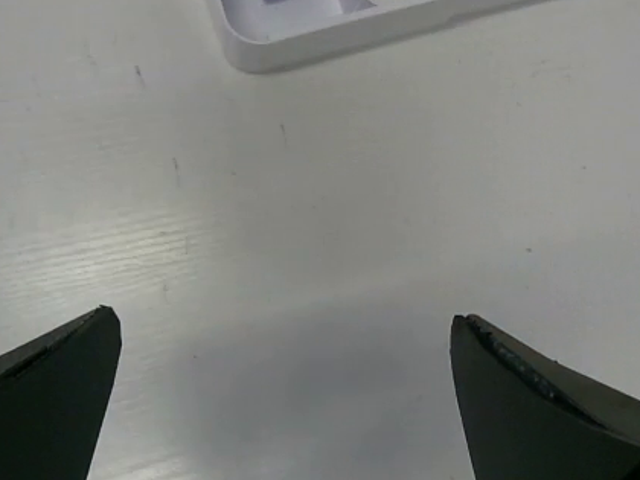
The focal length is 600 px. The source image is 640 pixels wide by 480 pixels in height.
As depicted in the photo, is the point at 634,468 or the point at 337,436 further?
the point at 337,436

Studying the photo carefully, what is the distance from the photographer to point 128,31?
33.3cm

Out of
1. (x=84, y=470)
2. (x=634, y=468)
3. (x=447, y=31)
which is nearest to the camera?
(x=634, y=468)

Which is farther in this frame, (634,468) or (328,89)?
(328,89)

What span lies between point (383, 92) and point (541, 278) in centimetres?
14.8

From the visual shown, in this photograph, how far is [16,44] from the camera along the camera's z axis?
322mm

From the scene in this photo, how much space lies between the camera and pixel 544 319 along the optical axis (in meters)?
0.362

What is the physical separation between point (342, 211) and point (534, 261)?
0.122 metres

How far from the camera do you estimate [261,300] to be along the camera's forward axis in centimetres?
33.3

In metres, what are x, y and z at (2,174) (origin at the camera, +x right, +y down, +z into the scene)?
(-0.170, -0.035, 0.315)

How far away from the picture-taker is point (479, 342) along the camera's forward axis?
0.422 ft

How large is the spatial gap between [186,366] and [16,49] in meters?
0.197

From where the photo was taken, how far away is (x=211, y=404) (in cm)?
32.4

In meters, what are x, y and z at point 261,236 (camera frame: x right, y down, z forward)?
(-0.033, -0.002, 0.337)

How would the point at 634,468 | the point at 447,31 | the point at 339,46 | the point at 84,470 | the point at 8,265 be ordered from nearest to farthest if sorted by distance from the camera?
the point at 634,468 → the point at 84,470 → the point at 8,265 → the point at 339,46 → the point at 447,31

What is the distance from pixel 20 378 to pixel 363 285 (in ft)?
0.845

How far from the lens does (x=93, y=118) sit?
32.6cm

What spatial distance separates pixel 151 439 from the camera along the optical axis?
1.040ft

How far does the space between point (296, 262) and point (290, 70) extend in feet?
0.366

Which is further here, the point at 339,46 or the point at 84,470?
the point at 339,46

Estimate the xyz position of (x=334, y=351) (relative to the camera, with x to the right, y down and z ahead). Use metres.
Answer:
(0.008, 0.063, 0.338)

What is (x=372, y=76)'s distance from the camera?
1.169 ft

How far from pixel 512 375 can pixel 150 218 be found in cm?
25.7
